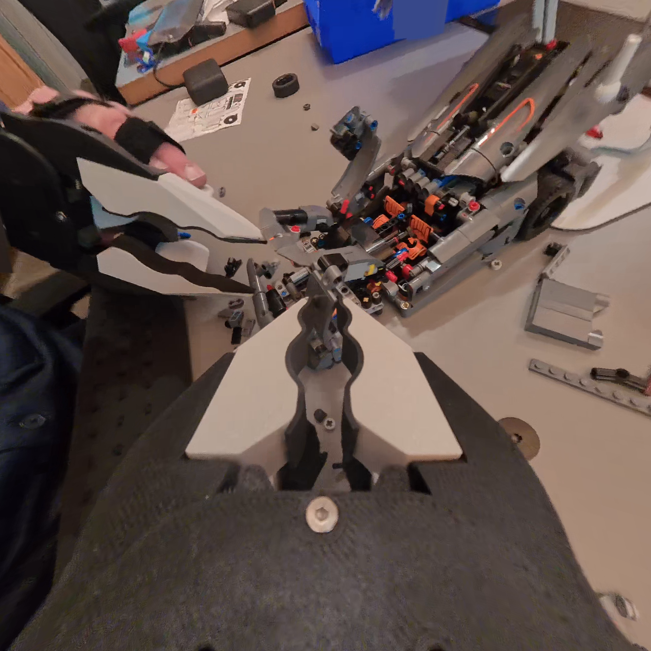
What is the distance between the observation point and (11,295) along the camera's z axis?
165.2 centimetres

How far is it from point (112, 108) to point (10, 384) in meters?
0.214

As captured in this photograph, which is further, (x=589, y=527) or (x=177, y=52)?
(x=177, y=52)

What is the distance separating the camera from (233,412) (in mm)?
72

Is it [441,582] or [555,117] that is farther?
[555,117]

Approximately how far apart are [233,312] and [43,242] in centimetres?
13.2

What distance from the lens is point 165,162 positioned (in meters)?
0.174

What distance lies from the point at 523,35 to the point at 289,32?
0.594 meters

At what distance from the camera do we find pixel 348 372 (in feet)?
0.688

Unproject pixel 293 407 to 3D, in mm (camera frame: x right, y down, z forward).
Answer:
(-9, 22, 74)

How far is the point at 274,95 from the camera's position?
454 millimetres

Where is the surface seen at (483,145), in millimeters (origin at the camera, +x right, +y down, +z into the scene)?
(104, -118, 179)

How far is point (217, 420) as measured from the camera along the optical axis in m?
0.070

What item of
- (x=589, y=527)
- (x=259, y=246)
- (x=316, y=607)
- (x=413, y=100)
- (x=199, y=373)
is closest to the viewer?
(x=316, y=607)

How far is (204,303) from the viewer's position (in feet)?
0.906

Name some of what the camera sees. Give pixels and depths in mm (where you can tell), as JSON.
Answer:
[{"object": "grey panel", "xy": [560, 317], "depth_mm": 184}, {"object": "long plate", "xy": [591, 387], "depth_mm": 166}, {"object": "blue bin", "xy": [387, 21]}]

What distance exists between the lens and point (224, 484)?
0.058 meters

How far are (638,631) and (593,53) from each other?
0.307 meters
